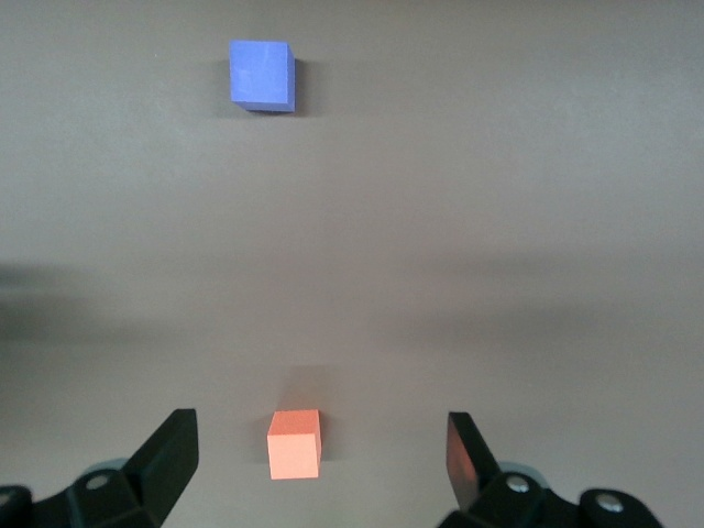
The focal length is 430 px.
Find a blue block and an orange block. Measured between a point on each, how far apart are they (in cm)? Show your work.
Blue block: pixel (262, 66), depth ≈ 43.4 cm
Orange block: pixel (294, 431), depth ≈ 53.4 cm
Gap across the image ≈ 41.3 cm
Depth gap = 53.4 - 43.4 = 10.0 cm
Straight-line distance = sqrt(gap across the image^2 + depth gap^2) = sqrt(41.3^2 + 10.0^2) = 42.5 cm
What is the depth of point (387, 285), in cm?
54.5
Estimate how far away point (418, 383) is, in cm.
57.4
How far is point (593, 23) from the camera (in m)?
0.487
